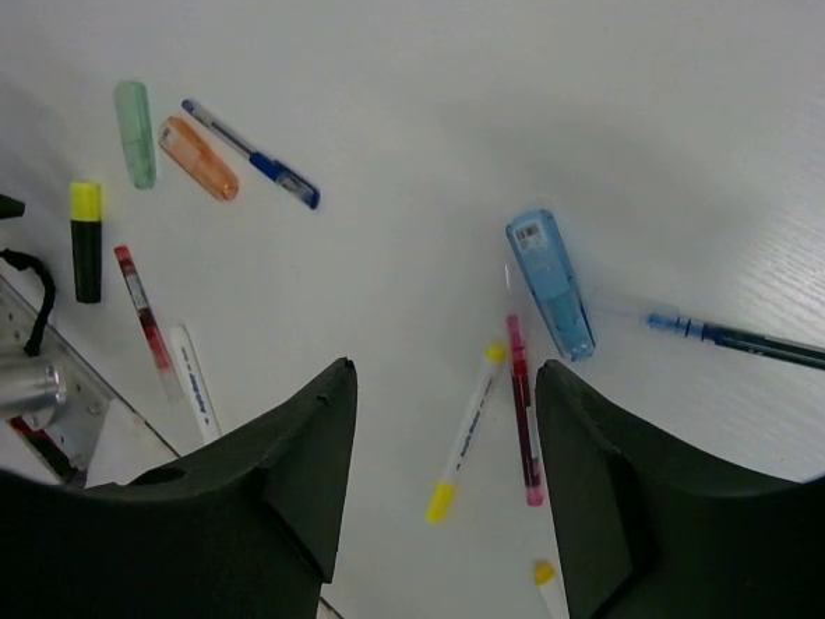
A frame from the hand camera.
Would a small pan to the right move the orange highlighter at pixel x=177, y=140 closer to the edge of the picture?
yes

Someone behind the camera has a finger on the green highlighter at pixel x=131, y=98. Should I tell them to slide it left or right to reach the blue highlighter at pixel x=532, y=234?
right

